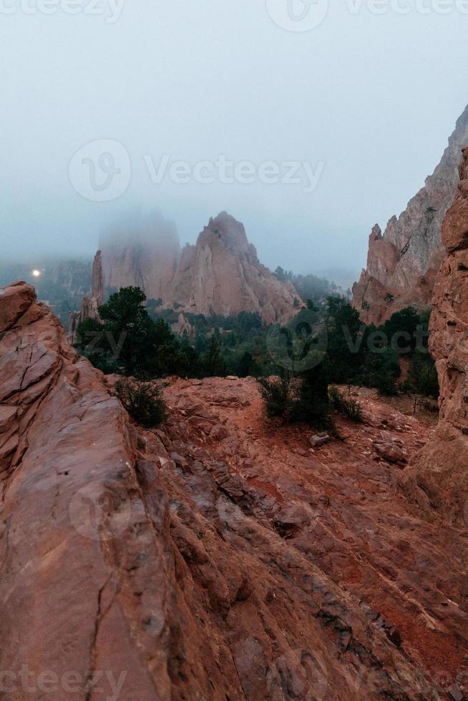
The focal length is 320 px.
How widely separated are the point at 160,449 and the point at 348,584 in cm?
348

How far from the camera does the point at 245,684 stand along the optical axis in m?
2.12

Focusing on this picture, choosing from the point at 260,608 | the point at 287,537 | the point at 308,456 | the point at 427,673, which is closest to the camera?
the point at 260,608

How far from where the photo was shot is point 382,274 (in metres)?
58.5

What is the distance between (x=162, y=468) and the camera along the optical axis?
16.8 ft

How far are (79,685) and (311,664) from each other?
6.18 ft

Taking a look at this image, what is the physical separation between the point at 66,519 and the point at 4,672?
747 mm

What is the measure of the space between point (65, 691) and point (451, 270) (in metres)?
6.92

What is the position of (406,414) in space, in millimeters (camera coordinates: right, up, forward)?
(6736, -2496, 12539)

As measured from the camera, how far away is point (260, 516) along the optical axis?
5.10 meters

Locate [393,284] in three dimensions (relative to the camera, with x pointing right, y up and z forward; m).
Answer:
(26.52, 10.98, 53.34)

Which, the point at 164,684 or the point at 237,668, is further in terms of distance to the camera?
the point at 237,668

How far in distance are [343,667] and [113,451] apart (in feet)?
8.77

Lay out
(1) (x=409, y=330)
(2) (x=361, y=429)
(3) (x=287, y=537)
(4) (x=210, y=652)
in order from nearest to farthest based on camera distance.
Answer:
1. (4) (x=210, y=652)
2. (3) (x=287, y=537)
3. (2) (x=361, y=429)
4. (1) (x=409, y=330)

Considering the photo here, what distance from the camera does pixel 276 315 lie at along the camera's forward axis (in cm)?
7106

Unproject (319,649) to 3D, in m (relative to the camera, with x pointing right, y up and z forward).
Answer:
(0.73, -2.56, 2.75)

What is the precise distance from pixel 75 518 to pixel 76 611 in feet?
1.82

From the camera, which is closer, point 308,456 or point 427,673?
point 427,673

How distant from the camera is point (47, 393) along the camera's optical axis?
165 inches

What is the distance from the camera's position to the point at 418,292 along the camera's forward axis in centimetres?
4244

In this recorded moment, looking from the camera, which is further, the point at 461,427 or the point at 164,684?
the point at 461,427

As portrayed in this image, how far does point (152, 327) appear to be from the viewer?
62.9 ft

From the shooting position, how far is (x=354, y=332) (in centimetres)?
3064
